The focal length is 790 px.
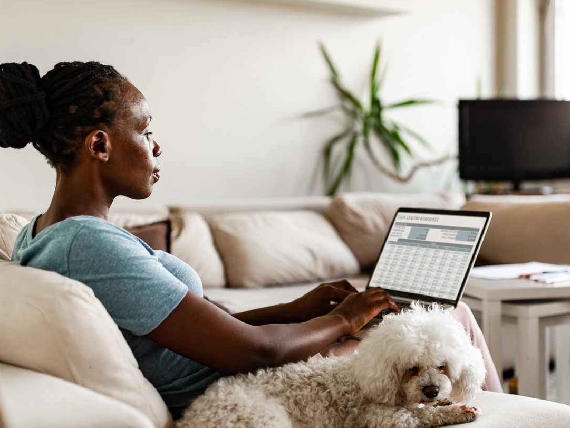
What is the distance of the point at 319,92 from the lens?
4.17m

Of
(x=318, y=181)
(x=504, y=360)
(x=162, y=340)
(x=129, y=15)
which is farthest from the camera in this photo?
(x=318, y=181)

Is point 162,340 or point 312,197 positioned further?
point 312,197

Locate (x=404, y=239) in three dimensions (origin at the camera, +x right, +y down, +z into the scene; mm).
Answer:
(276, 60, 1821)

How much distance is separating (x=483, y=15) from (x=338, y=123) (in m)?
1.41

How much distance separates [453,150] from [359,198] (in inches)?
55.8

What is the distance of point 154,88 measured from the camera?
3.60 m

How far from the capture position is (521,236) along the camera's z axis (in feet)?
9.93

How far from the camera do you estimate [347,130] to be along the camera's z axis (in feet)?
14.0

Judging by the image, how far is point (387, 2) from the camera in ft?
13.6

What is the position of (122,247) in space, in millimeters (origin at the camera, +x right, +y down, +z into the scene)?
(-222, 46, 1119)

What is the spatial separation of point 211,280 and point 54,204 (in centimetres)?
175

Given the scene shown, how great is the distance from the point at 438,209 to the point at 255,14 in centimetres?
240

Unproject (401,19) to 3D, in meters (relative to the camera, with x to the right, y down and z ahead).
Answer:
(0.66, -1.11, 4.48)

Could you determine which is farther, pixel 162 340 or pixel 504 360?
pixel 504 360

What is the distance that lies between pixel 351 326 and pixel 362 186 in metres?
3.06

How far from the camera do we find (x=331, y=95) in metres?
4.21

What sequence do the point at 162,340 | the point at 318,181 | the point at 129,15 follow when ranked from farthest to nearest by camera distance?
the point at 318,181
the point at 129,15
the point at 162,340

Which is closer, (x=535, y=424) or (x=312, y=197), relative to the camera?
(x=535, y=424)

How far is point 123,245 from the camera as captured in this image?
44.3 inches

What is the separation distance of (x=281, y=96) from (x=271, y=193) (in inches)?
19.5

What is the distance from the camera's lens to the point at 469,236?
5.47 feet

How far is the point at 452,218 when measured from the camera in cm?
175
